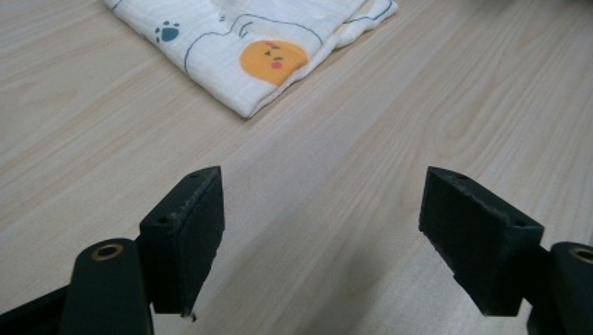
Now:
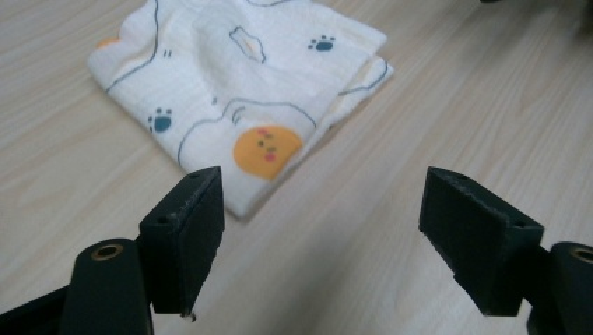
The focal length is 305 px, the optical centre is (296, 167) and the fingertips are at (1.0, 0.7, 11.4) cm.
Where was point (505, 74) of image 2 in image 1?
[506, 16]
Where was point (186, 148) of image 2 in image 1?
[193, 53]
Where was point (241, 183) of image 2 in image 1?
[247, 84]
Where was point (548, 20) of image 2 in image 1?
out of view
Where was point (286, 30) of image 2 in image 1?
out of view
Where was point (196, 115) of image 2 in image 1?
[204, 28]
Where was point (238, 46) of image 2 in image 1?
out of view
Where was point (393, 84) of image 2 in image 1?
[397, 20]
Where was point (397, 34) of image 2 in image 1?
out of view
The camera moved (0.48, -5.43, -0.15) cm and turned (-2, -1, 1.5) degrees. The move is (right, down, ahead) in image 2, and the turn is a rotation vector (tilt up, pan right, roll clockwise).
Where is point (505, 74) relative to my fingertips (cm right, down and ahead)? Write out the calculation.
Match in image 1: (506, 16)
Lens distortion: small
Without the rotation = (506, 16) rotated by (2, 1, -1.5) degrees = (514, -5)
Shift in y = -5 − 74 = -79 px
Pixels from centre = -5 − 167 = -172 px
Depth = (focal length × move down − pixels from centre × move ahead) / shift = (305 × (-5.43) − (-172) × (-0.15)) / (-79) = (-1656.15 − 25.8) / (-79) = -1681.95 / (-79) = 21.3 cm
Right of the camera ≈ 14.7 cm
Down from the camera ≈ -6.6 cm
Offset = (right, down, depth) − fingertips = (14.7, -6.6, 21.3) − (1.0, 0.7, 11.4) = (13.7, -7.3, 9.9) cm
Would closing now pinch that exact spot? no
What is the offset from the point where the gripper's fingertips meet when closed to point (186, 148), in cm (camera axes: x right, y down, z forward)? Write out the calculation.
Match in image 1: (193, 53)
Lens distortion: small
Without the rotation = (193, 53) rotated by (2, 1, -1.5) degrees = (194, 44)
Shift in y = 44 − 148 = -104 px
Pixels from centre = 44 − 167 = -123 px
Depth = (focal length × move down − pixels from centre × move ahead) / shift = (305 × (-5.43) − (-123) × (-0.15)) / (-104) = (-1656.15 − 18.45) / (-104) = -1674.6 / (-104) = 16.1 cm
Right of the camera = (x − centre x) × depth / focal length = (186 − 296) × 16.1 / 305 = -5.8 cm
Down from the camera = (y − centre y) × depth / focal length = (148 − 167) × 16.1 / 305 = -1.0 cm
Offset = (right, down, depth) − fingertips = (-5.8, -1.0, 16.1) − (1.0, 0.7, 11.4) = (-6.8, -1.7, 4.7) cm
Would closing now pinch that exact spot? no
